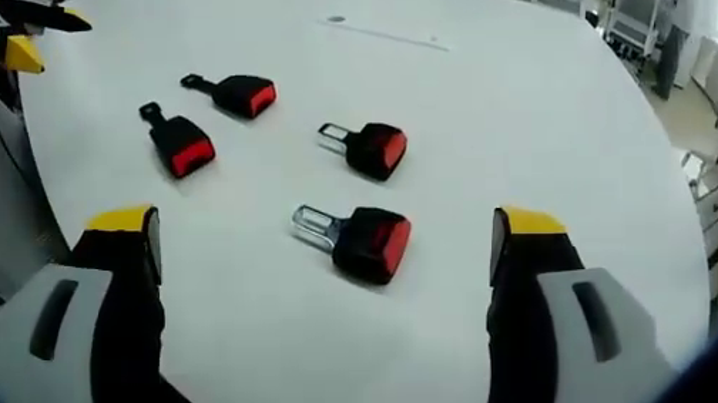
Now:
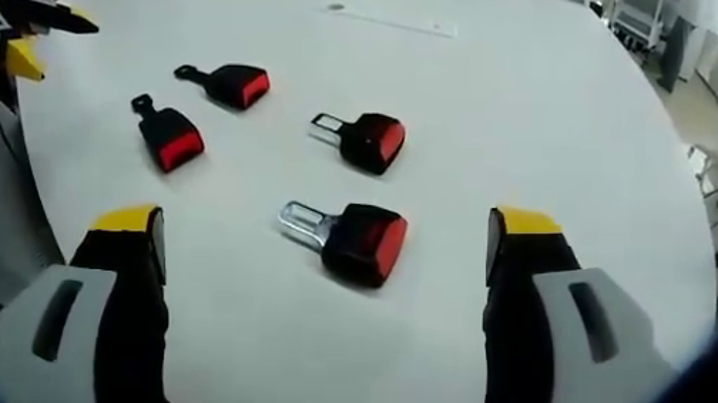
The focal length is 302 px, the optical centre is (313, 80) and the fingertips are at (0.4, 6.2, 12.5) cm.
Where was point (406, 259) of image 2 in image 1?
[410, 260]
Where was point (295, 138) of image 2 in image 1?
[302, 147]
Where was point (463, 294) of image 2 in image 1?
[465, 294]
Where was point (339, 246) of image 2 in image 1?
[349, 247]
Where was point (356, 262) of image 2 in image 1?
[367, 260]
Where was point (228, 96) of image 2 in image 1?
[236, 105]
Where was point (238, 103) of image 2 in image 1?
[246, 112]
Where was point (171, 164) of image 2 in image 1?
[183, 171]
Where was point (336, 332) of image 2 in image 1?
[346, 328]
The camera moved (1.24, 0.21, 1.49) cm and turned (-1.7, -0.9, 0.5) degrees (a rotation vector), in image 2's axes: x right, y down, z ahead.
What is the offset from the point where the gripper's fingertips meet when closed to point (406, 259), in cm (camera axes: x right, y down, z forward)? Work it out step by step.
Same point in image 1: (410, 260)
Lens distortion: too large to triangulate
Estimated depth ≈ 18.6 cm
Right of the camera ≈ 6.9 cm
Down from the camera ≈ 13.2 cm
From the fingertips = (right, down, depth) − fingertips = (6.9, 13.2, 18.6) − (0.4, 6.2, 12.5) = (6.5, 7.0, 6.1) cm
Between the fingers? no
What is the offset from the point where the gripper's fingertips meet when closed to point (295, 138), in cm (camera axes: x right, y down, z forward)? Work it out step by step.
Same point in image 1: (302, 147)
Lens distortion: small
With the camera's turn undone = (302, 147) rotated by (1.7, 0.9, -0.5) degrees = (307, 138)
Disparity in x = 307 − 295 = 12 px
Pixels from centre = 307 − 313 = -6 px
Depth = (focal length × move right − pixels from centre × move ahead) ÷ disparity = (302 × 1.24 − (-6) × 1.49) ÷ 12 = (374.48 − (-8.94)) ÷ 12 = 383.42 ÷ 12 = 32.0 cm
Right of the camera ≈ -1.9 cm
Down from the camera ≈ 6.3 cm
From the fingertips = (right, down, depth) − fingertips = (-1.9, 6.3, 32.0) − (0.4, 6.2, 12.5) = (-2.3, 0.1, 19.5) cm
Between the fingers? no
